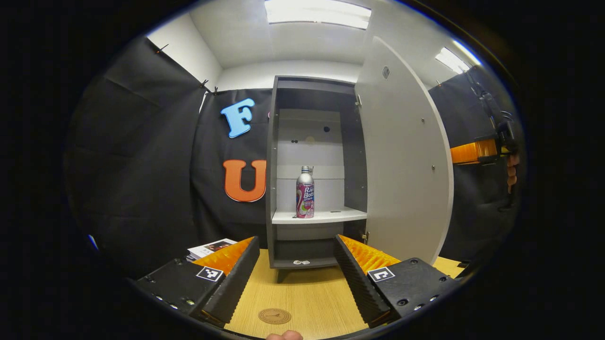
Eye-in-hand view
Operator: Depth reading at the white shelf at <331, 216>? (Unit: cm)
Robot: 46.8
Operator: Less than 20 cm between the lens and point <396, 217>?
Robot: No
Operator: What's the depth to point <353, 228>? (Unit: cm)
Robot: 57.8
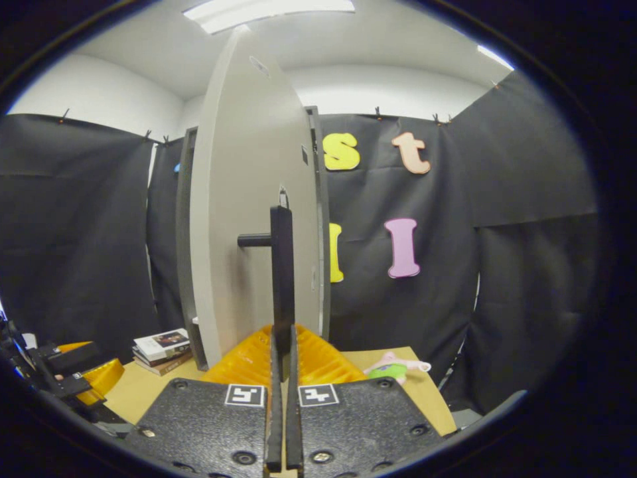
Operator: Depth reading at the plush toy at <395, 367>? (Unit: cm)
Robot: 46.7
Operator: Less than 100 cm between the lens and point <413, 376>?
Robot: Yes
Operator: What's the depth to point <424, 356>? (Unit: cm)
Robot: 75.8
